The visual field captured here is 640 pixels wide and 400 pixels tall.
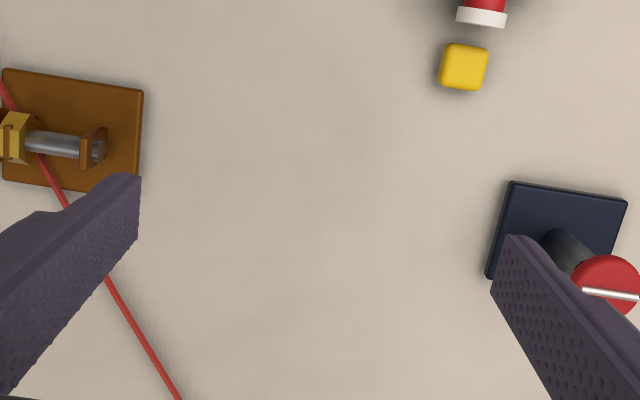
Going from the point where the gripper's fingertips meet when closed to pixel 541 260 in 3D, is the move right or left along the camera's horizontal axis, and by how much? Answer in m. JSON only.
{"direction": "right", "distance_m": 0.070}

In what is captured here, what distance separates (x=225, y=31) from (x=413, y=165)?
0.168 metres

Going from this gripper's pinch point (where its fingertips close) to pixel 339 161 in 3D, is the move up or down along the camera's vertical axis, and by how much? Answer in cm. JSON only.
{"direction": "up", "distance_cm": 4.2}

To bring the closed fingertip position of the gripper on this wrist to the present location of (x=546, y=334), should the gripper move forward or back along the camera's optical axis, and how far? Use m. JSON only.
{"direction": "back", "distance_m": 0.045}

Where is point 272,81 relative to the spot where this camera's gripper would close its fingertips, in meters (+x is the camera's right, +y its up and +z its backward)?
(-0.035, 0.098, -0.212)

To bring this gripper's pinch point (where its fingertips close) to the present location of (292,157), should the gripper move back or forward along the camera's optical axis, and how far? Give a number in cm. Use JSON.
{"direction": "forward", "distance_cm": 22.9}

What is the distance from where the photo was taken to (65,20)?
40.7 cm

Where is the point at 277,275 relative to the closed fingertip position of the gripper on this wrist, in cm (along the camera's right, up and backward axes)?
(-3.4, -4.8, -25.8)

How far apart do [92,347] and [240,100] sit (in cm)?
24.5

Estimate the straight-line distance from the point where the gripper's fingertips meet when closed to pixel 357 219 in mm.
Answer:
245

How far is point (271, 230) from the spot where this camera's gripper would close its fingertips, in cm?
25.0

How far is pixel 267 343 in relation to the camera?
0.485 m

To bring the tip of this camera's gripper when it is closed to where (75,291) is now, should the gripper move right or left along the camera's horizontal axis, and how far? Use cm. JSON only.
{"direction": "left", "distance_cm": 6.4}

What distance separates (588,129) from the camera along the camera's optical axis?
0.429m

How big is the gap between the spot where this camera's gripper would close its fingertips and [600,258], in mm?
231

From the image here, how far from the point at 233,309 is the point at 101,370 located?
0.129 meters

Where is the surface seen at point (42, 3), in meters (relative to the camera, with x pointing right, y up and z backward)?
(-0.193, 0.137, -0.404)

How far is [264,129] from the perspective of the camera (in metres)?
0.430

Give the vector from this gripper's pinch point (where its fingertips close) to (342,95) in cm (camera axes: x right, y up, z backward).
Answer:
(1.6, 8.9, -21.4)

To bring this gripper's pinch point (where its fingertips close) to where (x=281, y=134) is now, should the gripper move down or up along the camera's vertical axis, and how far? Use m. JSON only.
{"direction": "up", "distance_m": 0.061}
